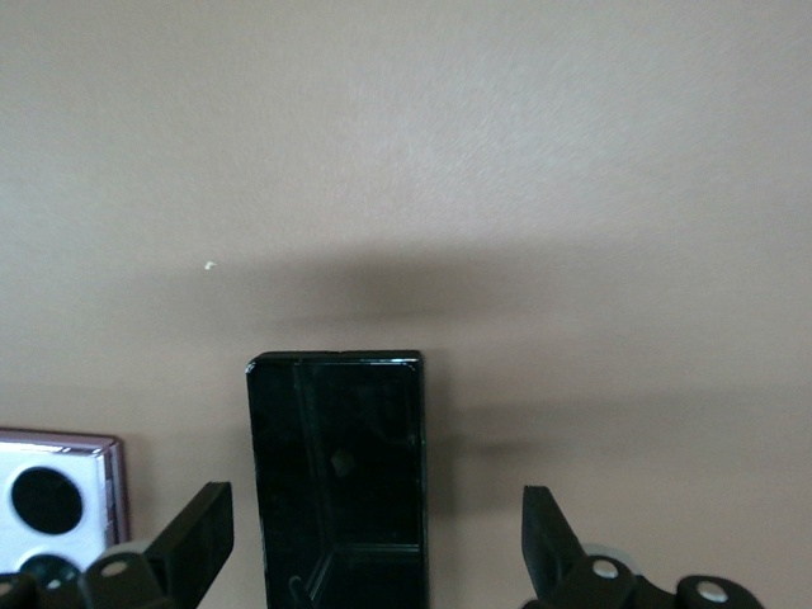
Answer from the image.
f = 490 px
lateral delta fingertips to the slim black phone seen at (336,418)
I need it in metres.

Left by 0.018 metres

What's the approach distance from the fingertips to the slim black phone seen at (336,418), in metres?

0.029 metres

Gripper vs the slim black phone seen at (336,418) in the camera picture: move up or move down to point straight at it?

Up

